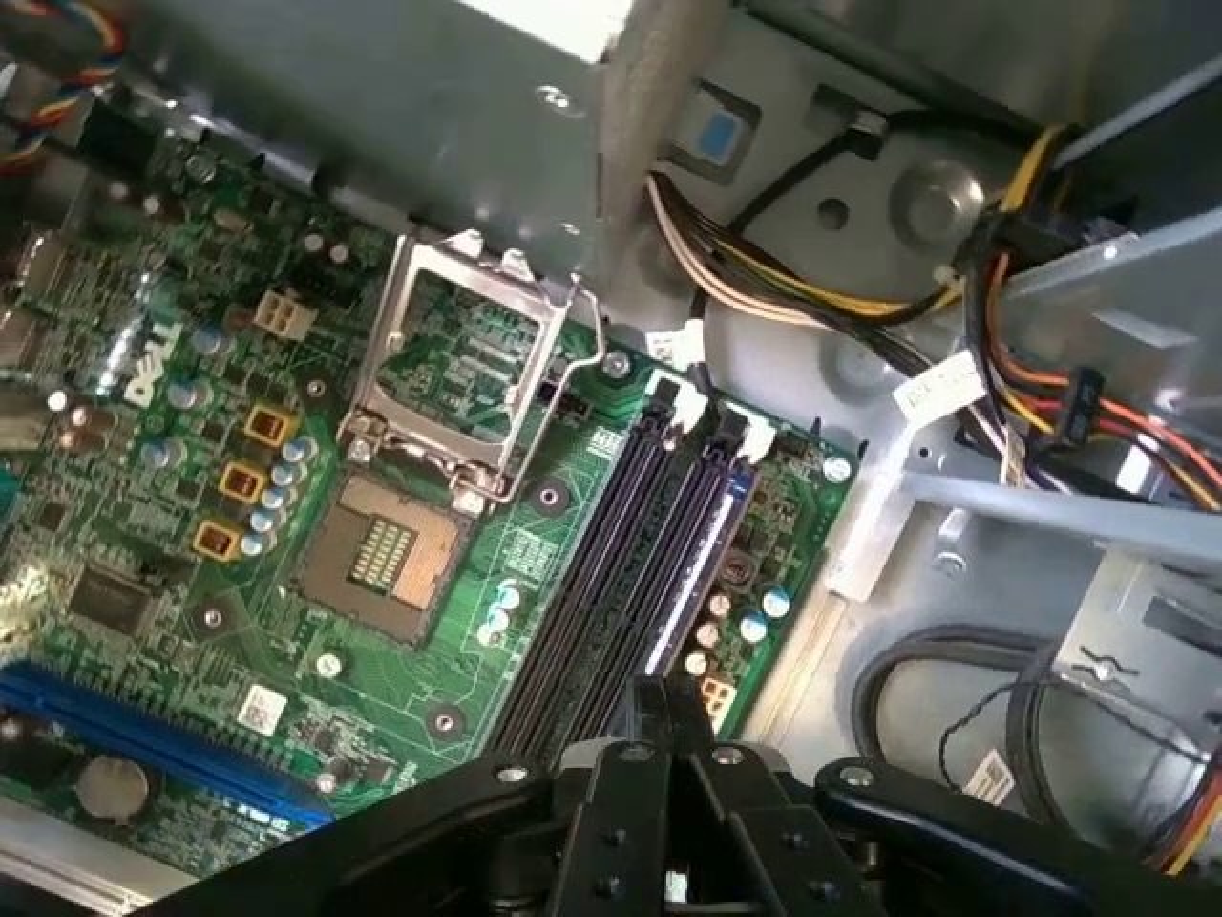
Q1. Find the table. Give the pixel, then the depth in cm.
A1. I'd need a view that shows the table, and this one doesn't.

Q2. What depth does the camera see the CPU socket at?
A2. Its depth is about 22.3 centimetres.

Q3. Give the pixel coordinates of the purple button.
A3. I don't see the purple button anywhere in the frame.

